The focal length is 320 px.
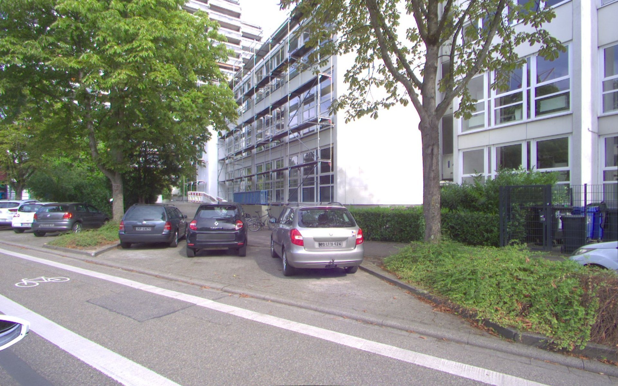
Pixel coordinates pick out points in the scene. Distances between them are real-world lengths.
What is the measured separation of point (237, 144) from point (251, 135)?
2.34 meters

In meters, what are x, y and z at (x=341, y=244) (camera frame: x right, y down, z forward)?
(0.63, 0.86, 6.21)

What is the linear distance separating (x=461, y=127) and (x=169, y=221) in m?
15.4

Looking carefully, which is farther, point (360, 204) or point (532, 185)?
point (360, 204)

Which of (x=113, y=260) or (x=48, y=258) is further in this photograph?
(x=48, y=258)

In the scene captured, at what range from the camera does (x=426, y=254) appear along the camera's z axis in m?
6.41

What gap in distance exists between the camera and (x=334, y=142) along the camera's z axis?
15589 mm

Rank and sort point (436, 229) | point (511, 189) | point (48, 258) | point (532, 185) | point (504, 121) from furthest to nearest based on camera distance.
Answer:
point (504, 121) → point (532, 185) → point (511, 189) → point (48, 258) → point (436, 229)

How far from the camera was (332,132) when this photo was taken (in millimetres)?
15692

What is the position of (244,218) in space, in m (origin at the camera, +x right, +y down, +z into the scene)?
(-2.06, 0.59, 10.08)

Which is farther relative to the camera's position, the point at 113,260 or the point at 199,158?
the point at 199,158

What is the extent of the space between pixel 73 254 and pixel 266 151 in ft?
49.1

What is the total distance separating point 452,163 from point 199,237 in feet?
50.9

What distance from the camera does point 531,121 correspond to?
47.0 feet

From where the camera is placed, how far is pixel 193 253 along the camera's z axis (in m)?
8.83

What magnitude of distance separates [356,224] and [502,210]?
5.87 meters

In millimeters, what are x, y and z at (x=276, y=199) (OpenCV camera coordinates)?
(-2256, 25, 21516)

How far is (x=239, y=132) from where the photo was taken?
92.6ft

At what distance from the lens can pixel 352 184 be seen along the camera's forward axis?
51.7 feet

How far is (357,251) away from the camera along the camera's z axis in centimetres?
616

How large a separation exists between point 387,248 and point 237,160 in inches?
809

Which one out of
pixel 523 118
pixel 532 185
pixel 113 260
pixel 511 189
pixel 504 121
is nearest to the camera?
pixel 113 260

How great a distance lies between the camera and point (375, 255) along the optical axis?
9265 mm
